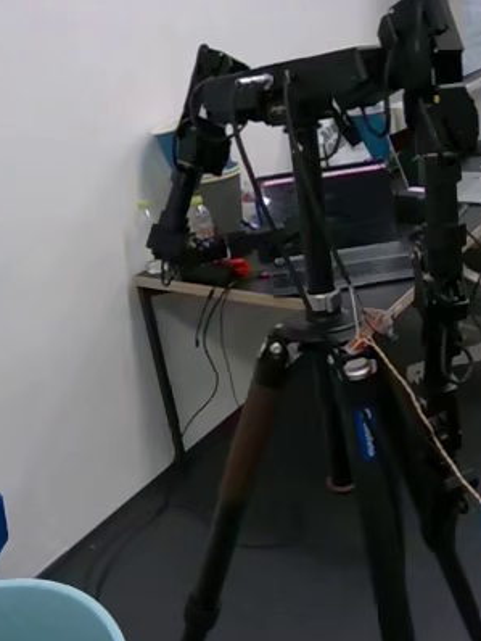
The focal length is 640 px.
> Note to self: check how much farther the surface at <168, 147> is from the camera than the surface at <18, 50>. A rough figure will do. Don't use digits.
thirty-three centimetres
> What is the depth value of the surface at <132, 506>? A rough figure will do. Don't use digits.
one hundred ninety-four centimetres
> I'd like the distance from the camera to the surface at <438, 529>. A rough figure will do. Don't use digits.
seventy-seven centimetres
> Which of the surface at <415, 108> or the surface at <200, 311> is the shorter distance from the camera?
the surface at <415, 108>
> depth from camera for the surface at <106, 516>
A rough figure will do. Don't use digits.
one hundred eighty-eight centimetres
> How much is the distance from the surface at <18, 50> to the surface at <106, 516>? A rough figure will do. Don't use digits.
one hundred twenty-eight centimetres
